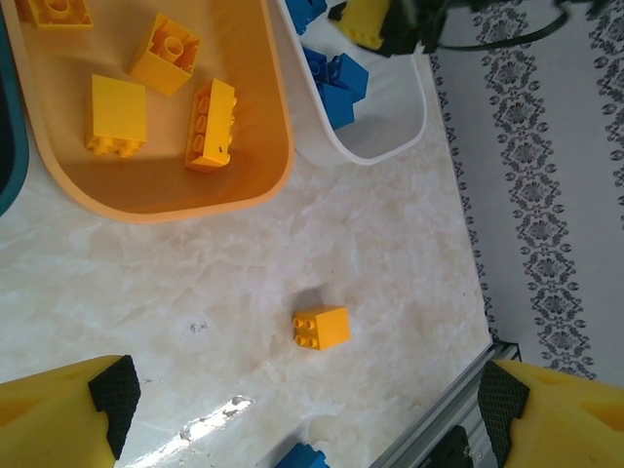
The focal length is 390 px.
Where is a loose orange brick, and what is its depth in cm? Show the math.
Location: (322, 327)
Edge pixels: (294, 329), (348, 325)
Span in pixels = √((348 − 294)² + (329 − 325)²) = 54 px
Physical span ≈ 5.0 cm
Depth = focal length × physical span ÷ span in pixels = 390 × 5.0 ÷ 54 = 36.1 cm
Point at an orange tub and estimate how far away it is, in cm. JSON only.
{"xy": [278, 146], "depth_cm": 29.0}
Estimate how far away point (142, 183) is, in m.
0.28
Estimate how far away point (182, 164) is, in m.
0.30
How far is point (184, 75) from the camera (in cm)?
26.2
